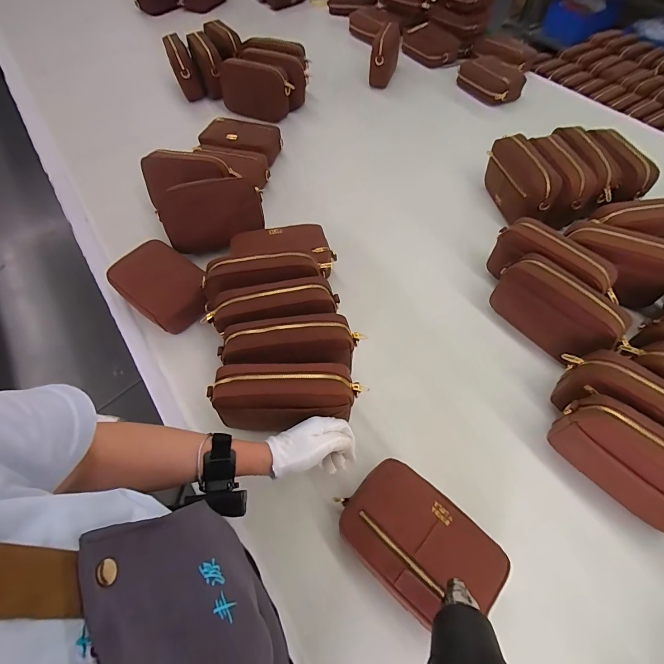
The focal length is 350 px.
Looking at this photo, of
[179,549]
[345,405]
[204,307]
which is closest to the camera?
[179,549]

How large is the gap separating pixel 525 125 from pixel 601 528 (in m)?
1.075

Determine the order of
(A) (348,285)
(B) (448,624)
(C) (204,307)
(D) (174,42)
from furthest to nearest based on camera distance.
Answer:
(D) (174,42), (A) (348,285), (C) (204,307), (B) (448,624)

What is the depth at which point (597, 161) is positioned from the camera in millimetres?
717

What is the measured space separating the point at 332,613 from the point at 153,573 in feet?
1.067

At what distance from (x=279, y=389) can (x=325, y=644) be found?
1.001ft

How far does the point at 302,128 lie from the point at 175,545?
116.5 centimetres

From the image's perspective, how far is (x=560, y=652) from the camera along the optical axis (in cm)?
41.7

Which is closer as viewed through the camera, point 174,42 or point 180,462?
point 180,462

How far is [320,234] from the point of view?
2.366 feet

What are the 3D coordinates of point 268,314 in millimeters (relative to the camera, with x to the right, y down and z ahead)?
(-96, -27, 533)

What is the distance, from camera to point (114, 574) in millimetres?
186

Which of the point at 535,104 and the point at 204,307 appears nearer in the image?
the point at 204,307

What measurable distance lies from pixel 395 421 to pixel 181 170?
2.144ft

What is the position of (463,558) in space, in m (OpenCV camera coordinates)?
(0.151, 0.261, 0.405)

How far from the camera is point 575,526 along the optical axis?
47.9 cm

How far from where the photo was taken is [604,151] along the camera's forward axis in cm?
72.7

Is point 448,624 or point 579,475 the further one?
point 579,475

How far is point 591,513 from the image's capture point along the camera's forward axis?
48.4 centimetres

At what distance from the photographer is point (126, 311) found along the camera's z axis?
657 millimetres

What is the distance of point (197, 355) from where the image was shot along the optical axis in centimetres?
62.4

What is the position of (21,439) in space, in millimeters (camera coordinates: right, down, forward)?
(-185, 64, 209)

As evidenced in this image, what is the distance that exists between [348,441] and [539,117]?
1120mm
